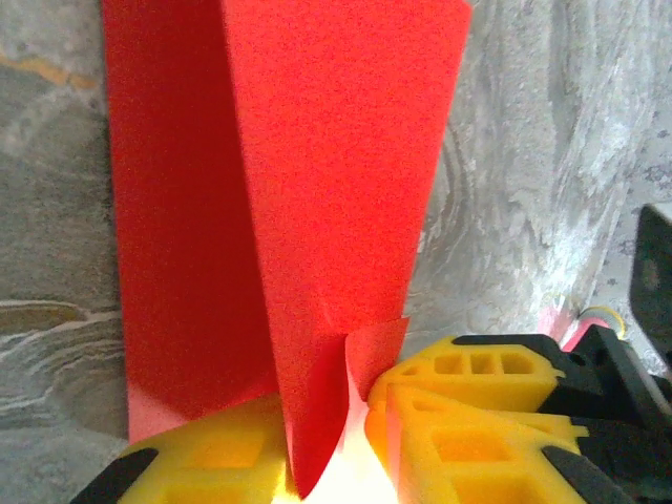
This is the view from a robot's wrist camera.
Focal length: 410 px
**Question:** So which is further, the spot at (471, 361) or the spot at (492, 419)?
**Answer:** the spot at (471, 361)

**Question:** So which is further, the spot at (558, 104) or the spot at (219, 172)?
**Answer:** the spot at (558, 104)

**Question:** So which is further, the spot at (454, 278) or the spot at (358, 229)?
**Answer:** the spot at (454, 278)

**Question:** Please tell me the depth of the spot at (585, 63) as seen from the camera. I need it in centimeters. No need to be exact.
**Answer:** 24 cm

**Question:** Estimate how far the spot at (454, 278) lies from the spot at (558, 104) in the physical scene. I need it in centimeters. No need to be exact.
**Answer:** 12 cm

